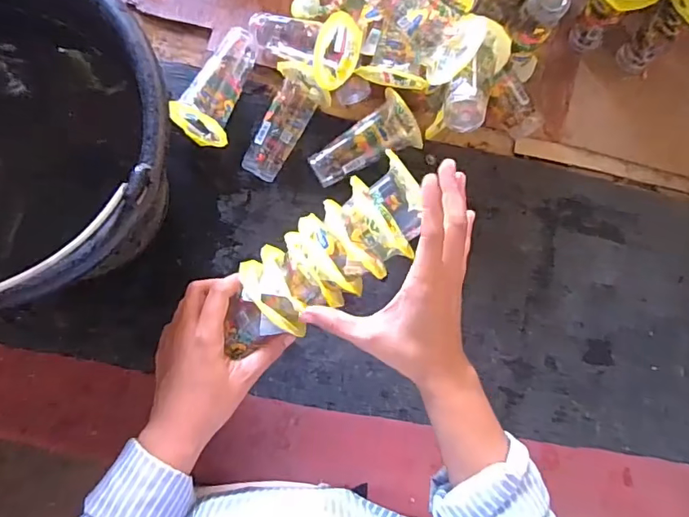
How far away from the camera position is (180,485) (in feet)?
1.152

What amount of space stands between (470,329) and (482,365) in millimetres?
43

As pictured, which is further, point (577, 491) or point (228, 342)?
point (577, 491)

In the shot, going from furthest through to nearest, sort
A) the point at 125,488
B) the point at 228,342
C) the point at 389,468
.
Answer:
the point at 389,468
the point at 228,342
the point at 125,488

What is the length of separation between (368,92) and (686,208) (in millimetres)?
418

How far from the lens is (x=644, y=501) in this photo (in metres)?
0.592

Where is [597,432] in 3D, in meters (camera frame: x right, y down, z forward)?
(0.292, 0.202, 0.594)

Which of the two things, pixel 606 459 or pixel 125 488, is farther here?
pixel 606 459

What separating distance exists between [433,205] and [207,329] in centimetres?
18.8

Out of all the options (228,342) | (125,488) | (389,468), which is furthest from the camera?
(389,468)

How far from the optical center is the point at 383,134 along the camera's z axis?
22.01 inches

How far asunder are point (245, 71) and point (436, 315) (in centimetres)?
36.6

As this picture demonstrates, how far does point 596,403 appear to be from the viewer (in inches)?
23.43

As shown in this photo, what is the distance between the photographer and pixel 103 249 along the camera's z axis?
0.340 metres

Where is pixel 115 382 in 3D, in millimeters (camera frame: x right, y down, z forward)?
(-252, 136, 542)

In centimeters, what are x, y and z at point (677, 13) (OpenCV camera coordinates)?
(34.6, -25.5, 53.6)

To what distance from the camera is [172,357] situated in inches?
14.92

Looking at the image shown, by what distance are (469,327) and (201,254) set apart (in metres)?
0.322

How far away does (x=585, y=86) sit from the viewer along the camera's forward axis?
638mm

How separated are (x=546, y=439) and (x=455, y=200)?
37.6 cm

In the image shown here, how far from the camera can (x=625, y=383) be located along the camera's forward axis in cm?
59.8

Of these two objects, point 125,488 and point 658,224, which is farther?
point 658,224

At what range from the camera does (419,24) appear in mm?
513
